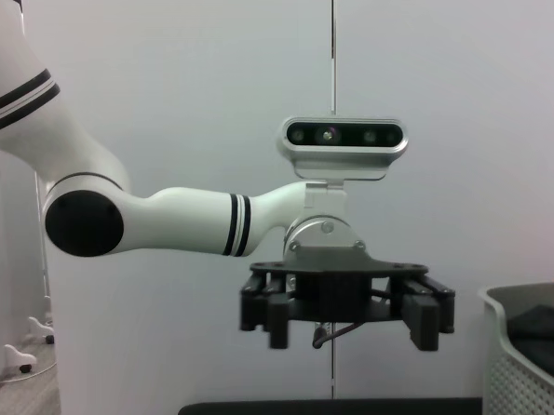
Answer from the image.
Input: Give me the depth of the point at x=278, y=368. No need to be exact.
Output: About 753 mm.
Input: What's the range from the camera to the point at x=197, y=366? No need to be exact.
Output: Maybe 753 mm.
Input: What's the camera depth reading for the point at x=29, y=374? No need to be exact.
Output: Estimated at 2184 mm.
Input: Estimate the camera's range to the point at x=126, y=5. No need to be exact.
Output: Its depth is about 678 mm.
